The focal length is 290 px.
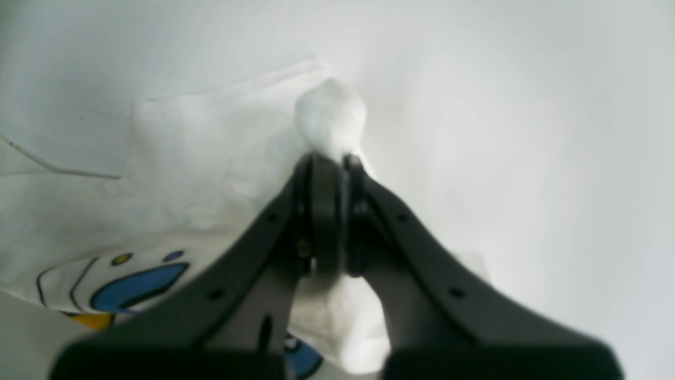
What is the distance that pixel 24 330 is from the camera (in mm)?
199

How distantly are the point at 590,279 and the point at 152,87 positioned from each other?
1.245ft

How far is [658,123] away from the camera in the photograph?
0.801ft

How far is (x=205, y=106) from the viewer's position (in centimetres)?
23.5

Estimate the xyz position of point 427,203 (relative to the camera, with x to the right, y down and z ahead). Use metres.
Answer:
(0.069, 0.010, 0.224)

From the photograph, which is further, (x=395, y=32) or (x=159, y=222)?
(x=395, y=32)

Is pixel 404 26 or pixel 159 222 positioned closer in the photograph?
pixel 159 222

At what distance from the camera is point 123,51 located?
0.25 m

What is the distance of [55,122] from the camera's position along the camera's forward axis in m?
0.24

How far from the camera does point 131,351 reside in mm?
38

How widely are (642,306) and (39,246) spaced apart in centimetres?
42.3

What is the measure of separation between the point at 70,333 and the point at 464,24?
40.1cm

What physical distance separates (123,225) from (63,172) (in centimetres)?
8.5

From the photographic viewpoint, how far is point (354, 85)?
9.76 inches

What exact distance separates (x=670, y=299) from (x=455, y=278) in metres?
0.27

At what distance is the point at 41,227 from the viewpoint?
190 millimetres

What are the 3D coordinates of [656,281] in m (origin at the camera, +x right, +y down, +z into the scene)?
(0.239, 0.068, 0.212)

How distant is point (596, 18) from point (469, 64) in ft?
0.46

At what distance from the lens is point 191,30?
0.854 ft

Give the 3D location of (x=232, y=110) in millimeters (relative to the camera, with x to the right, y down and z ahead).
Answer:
(-86, -66, 236)
